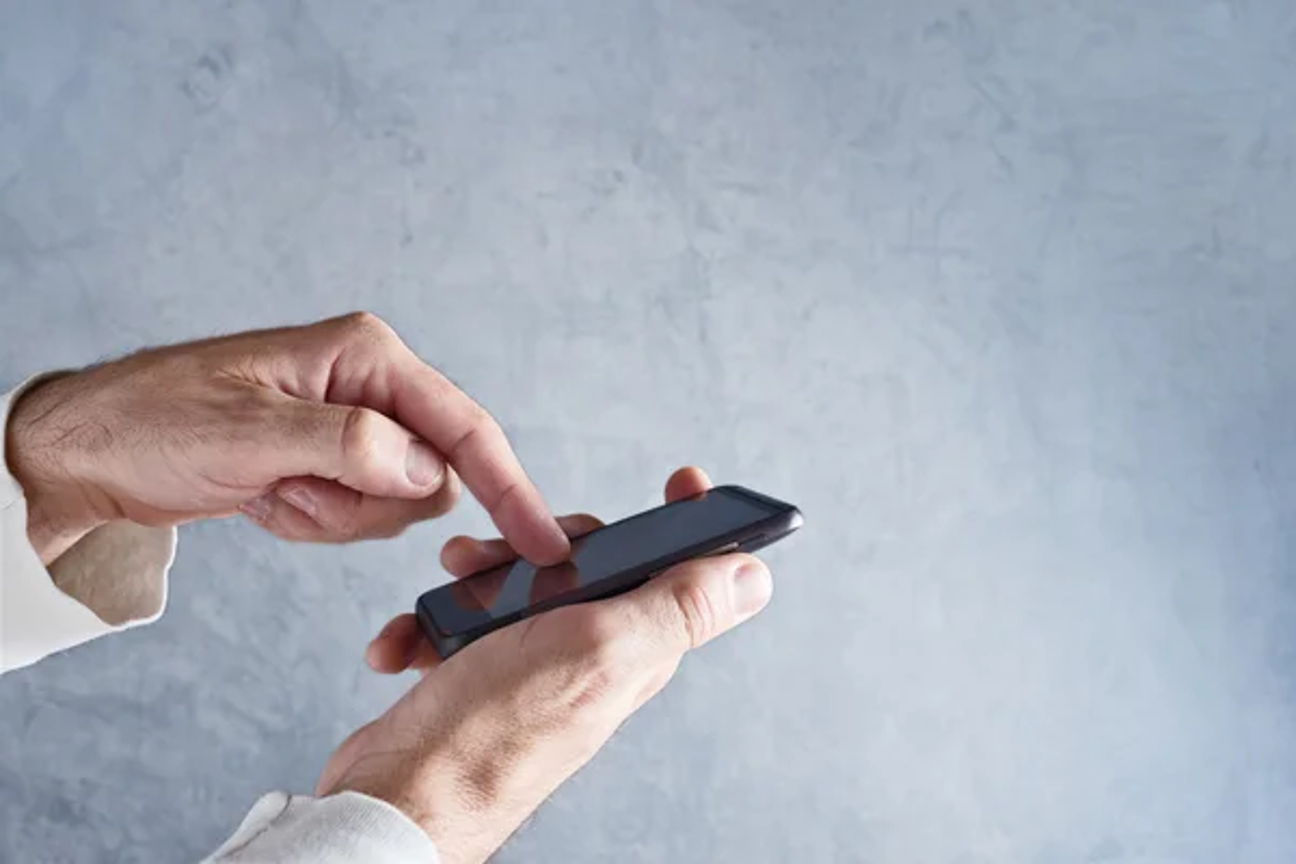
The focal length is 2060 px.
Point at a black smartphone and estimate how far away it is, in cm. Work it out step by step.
Pixel: (603, 564)
Edge pixels: (422, 625), (789, 504)
Size in pixels = √((789 - 422)² + (625 - 504)²) = 386 px
Real size ≈ 11.5 cm
Distance from the camera = focal length × real size / size in pixels = 2060 × 11.5 / 386 = 61.4 cm
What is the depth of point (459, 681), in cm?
54.8
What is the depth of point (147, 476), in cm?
62.8
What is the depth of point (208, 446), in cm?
60.4
